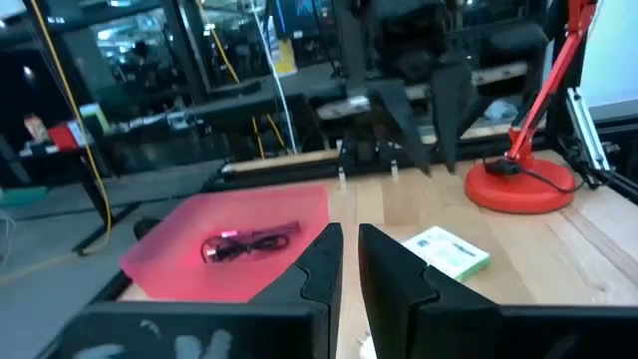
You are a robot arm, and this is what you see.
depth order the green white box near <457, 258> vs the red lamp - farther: The red lamp
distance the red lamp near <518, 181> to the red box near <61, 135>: 248.3 cm
